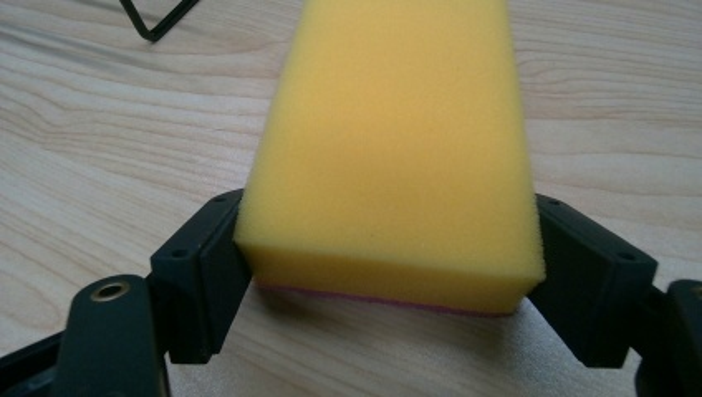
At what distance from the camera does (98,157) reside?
5.12 inches

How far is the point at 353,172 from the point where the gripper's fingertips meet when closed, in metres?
0.04

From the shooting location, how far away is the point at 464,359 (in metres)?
0.09

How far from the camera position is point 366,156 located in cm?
8.1

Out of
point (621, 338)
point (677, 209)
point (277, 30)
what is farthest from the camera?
point (277, 30)

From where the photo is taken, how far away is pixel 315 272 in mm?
78

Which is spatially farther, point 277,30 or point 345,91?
point 277,30

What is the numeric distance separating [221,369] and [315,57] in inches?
3.38

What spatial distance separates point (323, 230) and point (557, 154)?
3.77 inches

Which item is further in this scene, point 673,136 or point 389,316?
point 673,136

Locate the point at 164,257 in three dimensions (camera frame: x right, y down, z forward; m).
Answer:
(-0.033, 0.010, 0.063)

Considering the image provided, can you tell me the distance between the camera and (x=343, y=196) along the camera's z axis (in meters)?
0.08

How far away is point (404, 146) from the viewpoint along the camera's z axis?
8.2 centimetres

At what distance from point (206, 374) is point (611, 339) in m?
0.09

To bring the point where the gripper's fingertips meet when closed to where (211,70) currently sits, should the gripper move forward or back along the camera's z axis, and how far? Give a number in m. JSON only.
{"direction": "forward", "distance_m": 0.039}

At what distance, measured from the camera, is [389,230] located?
72 mm

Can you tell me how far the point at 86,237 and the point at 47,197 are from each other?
0.03 m

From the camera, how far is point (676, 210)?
0.371 ft

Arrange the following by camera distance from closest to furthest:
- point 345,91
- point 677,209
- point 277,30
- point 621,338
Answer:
point 621,338 < point 345,91 < point 677,209 < point 277,30

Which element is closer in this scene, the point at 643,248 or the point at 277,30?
the point at 643,248

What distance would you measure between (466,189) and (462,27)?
5.2 centimetres

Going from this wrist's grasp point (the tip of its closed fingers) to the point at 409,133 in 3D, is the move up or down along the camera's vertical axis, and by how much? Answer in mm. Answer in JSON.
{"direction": "up", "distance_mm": 22}

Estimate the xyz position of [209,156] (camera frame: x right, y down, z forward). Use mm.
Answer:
(-50, -15, 129)

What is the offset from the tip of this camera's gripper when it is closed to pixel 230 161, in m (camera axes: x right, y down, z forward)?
(-0.051, -0.020, 0.015)

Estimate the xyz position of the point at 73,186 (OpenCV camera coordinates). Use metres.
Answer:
(-0.096, -0.004, 0.124)

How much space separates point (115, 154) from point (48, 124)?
0.115 feet

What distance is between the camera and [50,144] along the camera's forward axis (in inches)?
5.27
